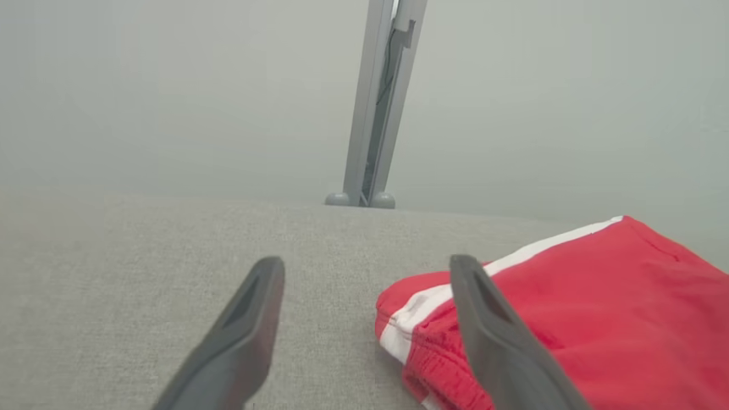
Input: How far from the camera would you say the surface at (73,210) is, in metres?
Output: roughly 0.315 m
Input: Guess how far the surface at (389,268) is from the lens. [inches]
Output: roughly 11.7 in
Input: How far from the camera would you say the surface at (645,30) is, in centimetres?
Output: roughly 59.8 cm
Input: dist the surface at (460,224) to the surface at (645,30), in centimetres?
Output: roughly 47.5 cm
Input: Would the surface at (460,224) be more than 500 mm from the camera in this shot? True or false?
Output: false
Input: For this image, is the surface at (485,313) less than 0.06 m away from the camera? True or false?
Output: false
